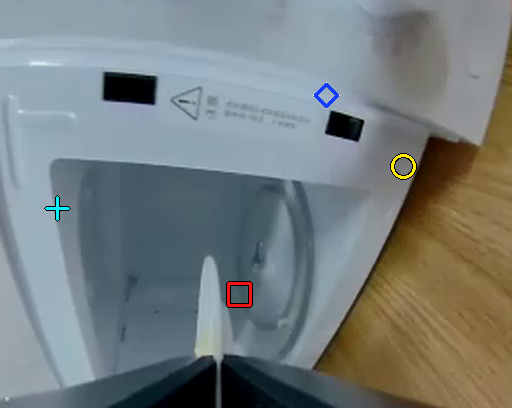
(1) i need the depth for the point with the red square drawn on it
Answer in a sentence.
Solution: The point with the red square drawn on it appears at a camera distance of 347 millimeters.
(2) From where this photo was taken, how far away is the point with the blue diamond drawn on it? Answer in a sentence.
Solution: The distance between the lens and the point with the blue diamond drawn on it is 109 millimeters.
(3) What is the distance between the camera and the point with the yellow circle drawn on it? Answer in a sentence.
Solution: In this image, the depth of the point with the yellow circle drawn on it is roughly 152 millimeters.
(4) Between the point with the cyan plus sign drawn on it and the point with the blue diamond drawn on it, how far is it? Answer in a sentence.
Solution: The estimated distance from the point with the cyan plus sign drawn on it to the point with the blue diamond drawn on it is 133 millimeters.
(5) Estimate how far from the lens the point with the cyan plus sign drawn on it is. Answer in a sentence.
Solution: The depth of the point with the cyan plus sign drawn on it is 106 millimeters.
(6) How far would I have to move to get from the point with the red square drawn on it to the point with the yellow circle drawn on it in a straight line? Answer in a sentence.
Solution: The segment joining the point with the red square drawn on it and the point with the yellow circle drawn on it has a length of 267 millimeters.
